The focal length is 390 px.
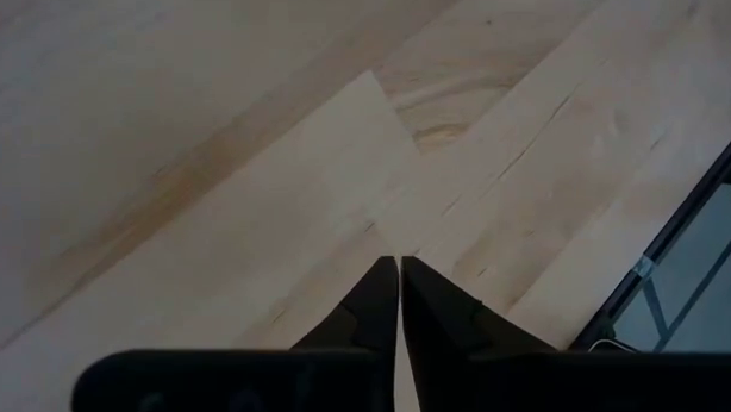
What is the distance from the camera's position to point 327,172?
0.484 feet

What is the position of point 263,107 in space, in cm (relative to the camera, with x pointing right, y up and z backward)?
(-3.5, 3.4, -13.4)

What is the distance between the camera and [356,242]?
0.516ft

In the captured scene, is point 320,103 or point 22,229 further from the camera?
point 320,103

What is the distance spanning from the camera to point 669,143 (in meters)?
0.25

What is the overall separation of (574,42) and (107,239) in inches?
8.78

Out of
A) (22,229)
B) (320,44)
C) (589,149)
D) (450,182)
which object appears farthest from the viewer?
(589,149)

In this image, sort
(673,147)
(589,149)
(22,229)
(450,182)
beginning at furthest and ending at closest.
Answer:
(673,147) → (589,149) → (450,182) → (22,229)

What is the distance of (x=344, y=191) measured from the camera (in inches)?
5.97

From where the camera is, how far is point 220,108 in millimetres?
128

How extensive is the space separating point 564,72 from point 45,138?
21.7cm

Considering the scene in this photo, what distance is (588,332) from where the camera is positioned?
232mm

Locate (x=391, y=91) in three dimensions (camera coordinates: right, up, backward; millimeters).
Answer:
(10, 46, -154)

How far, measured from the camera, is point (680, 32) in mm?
234

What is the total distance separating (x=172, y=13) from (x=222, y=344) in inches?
4.40

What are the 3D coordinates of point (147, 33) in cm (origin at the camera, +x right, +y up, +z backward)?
(-6.6, 5.2, -11.6)

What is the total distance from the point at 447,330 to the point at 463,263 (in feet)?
0.41

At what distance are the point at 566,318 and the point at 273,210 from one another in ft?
0.61

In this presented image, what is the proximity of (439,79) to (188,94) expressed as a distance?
0.10 metres

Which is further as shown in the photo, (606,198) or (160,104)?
(606,198)

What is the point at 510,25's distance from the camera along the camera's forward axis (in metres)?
0.18

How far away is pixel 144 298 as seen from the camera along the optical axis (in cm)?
12.6

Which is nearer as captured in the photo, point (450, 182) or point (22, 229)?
point (22, 229)
